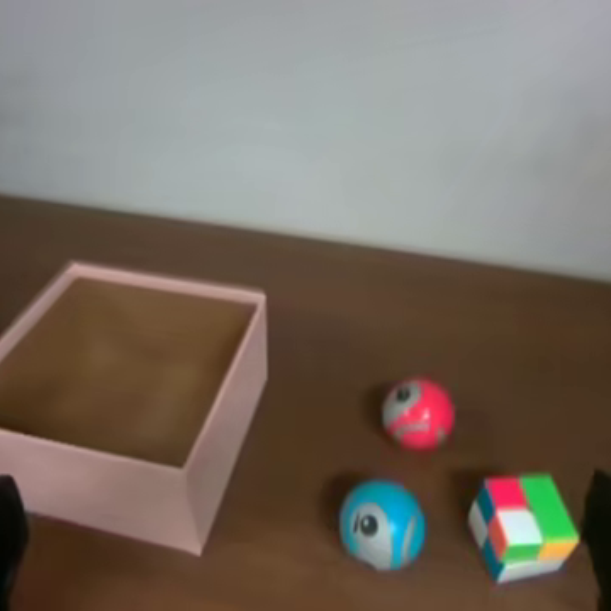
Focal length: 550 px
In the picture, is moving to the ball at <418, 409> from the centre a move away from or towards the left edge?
away from
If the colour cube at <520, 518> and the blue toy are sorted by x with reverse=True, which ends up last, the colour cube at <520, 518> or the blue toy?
the blue toy
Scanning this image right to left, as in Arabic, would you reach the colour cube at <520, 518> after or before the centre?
before
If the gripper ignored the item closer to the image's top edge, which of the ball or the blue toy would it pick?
the blue toy
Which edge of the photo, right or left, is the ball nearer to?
right
